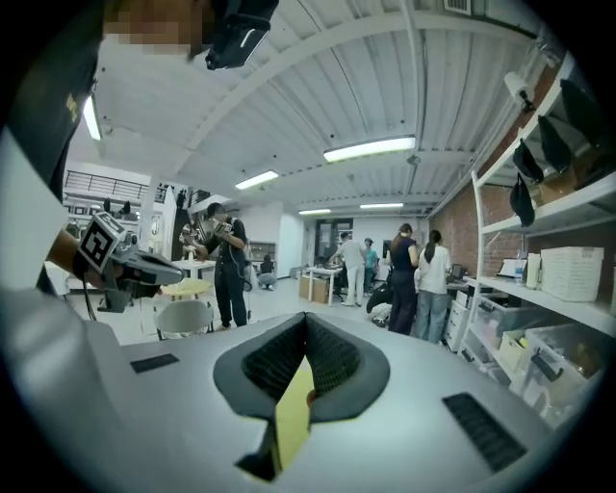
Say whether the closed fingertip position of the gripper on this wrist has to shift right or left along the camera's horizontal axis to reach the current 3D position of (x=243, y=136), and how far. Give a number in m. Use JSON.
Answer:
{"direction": "left", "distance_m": 1.051}

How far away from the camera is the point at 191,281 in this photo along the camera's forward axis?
1.351 meters

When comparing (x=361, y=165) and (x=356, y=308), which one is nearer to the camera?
(x=361, y=165)

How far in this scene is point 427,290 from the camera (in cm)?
150.1

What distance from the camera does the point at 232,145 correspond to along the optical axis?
2136 millimetres

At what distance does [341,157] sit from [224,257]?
2002 mm

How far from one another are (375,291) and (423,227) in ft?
12.446

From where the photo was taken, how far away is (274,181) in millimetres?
3461

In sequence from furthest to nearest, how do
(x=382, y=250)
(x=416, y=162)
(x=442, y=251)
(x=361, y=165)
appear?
(x=382, y=250), (x=361, y=165), (x=416, y=162), (x=442, y=251)

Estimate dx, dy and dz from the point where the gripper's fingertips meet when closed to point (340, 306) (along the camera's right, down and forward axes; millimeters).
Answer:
(670, 1287, 2777)

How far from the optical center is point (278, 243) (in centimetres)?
483.6

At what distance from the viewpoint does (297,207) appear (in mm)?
5460

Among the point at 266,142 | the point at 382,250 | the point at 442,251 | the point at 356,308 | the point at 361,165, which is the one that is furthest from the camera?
the point at 382,250

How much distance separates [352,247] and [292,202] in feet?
10.545

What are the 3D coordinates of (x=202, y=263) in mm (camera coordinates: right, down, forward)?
(-2003, 383, 2381)

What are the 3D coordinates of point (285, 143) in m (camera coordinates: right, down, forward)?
(-0.393, -1.670, 2.158)

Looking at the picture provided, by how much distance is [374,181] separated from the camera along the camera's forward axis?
321.9 cm

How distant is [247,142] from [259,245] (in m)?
3.229

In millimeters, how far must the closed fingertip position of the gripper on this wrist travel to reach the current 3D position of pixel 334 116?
2235

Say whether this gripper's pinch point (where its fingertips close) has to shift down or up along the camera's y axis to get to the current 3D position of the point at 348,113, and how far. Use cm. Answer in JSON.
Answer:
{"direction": "up", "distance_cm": 169.5}

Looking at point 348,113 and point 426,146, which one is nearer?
point 348,113

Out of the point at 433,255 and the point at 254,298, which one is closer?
the point at 433,255

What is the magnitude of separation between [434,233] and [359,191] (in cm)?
265.2

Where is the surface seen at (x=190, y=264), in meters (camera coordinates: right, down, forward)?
(-2.060, 0.369, 2.105)

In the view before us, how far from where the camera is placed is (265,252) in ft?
15.442

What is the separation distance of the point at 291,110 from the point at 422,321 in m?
3.229

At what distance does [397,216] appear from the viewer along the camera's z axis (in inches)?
187.90
